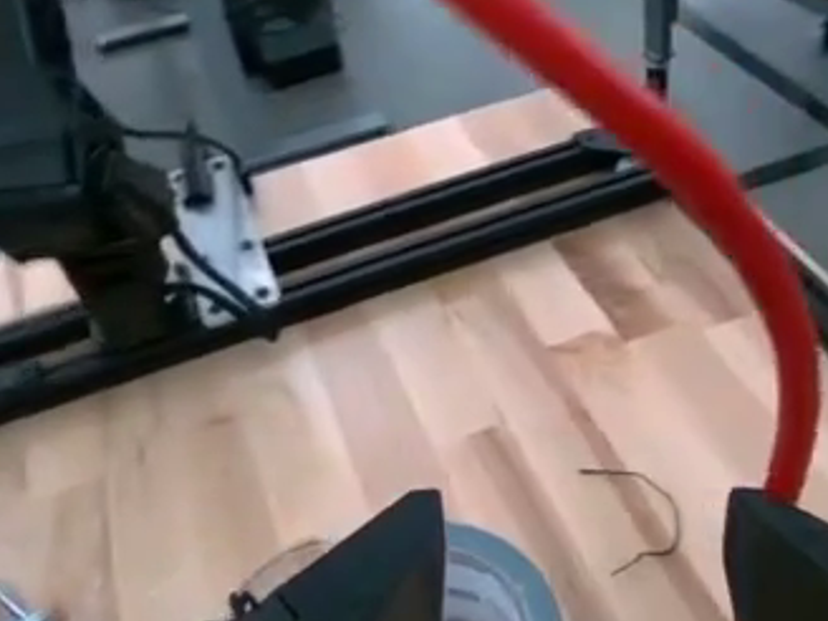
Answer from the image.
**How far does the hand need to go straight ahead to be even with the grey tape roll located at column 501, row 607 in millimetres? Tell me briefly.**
Estimated 181 mm.

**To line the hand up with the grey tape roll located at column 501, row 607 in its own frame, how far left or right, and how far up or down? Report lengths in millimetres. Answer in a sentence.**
The gripper should go 14 mm to the left and 139 mm down.

